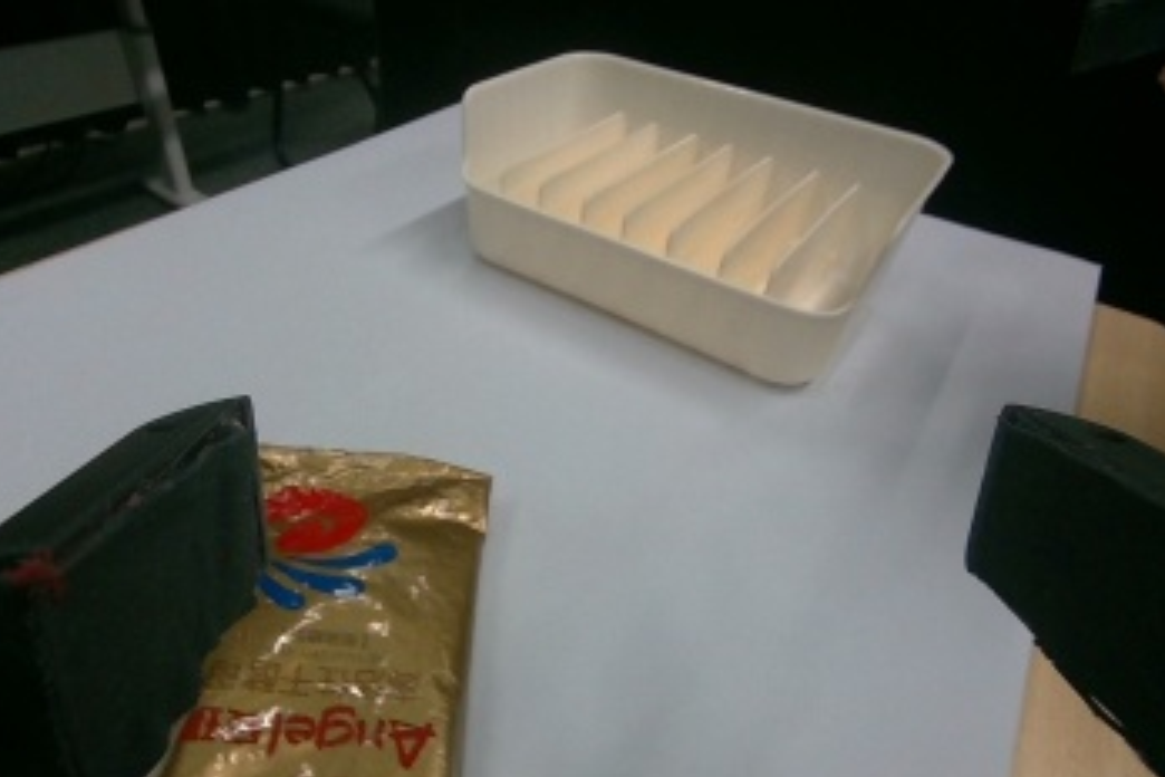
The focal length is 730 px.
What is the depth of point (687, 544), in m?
0.282
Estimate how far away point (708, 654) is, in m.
0.246
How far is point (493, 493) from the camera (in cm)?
29.6
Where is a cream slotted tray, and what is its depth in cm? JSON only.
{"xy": [684, 159], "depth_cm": 43.4}
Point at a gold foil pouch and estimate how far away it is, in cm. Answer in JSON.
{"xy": [326, 718], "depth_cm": 19.6}
